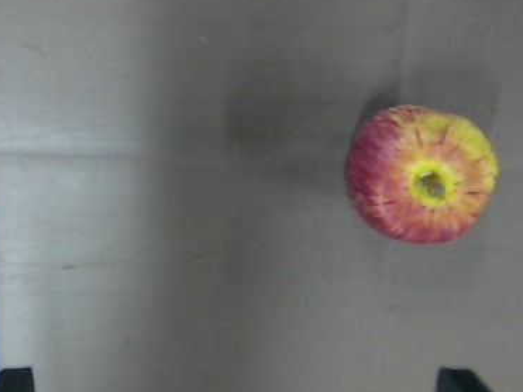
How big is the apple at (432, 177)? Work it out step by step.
Physical span: about 7.4 cm
Edge pixels: (348, 154), (489, 194)
Apparent span = sqrt((489 - 348)^2 + (194 - 154)^2) = 147 px
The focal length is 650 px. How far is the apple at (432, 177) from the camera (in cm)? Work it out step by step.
Depth = focal length * physical span / apparent span = 650 * 7.4 / 147 = 32.7 cm
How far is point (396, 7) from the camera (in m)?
0.381
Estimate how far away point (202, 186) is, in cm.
40.4
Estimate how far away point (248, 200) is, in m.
0.406
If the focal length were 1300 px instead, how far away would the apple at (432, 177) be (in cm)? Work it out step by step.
Depth = focal length * physical span / apparent span = 1300 * 7.4 / 147 = 65.4 cm
